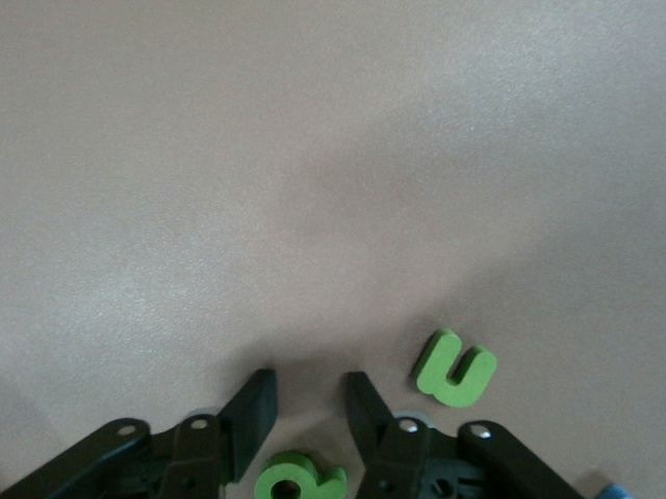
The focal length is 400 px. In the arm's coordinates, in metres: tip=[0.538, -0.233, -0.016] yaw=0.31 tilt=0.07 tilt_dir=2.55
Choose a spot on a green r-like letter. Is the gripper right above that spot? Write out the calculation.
Green r-like letter: at (297, 479)
Spot straight below the gripper: (310, 406)
Gap right in the image ~ -0.004 m
Gap up in the image ~ -0.023 m
Image right, in the arm's axes = (cos(yaw), sin(yaw)) = (cos(0.31), sin(0.31)) = (0.952, 0.305)
Image up, in the arm's axes = (-sin(yaw), cos(yaw)) = (-0.305, 0.952)
Move = gap right * image right + gap up * image up = -0.004 * (0.952, 0.305) + (-0.023) * (-0.305, 0.952) = (0.003, -0.023) m
Target = tip + move = (0.538, -0.233) + (0.003, -0.023) = (0.541, -0.256) m
Distance to move = sqrt(0.003**2 + (-0.023)**2) = 0.023 m
Lined up (within 0.02 m)? 0.023 >= 0.02, so no
